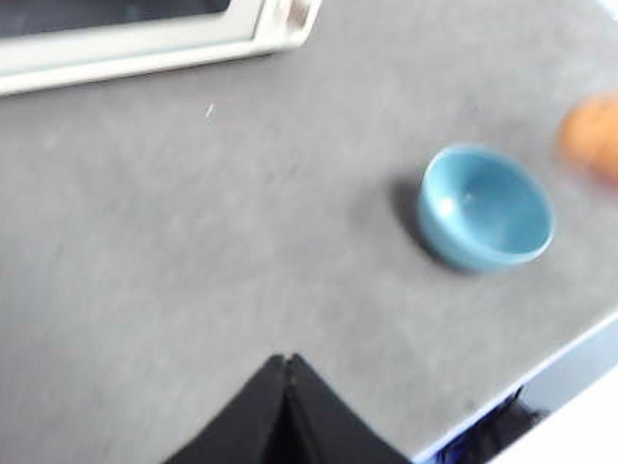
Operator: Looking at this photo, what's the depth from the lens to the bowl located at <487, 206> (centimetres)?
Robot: Roughly 62.3 cm.
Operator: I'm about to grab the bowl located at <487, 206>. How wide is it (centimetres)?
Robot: I'd say 12.0 cm.
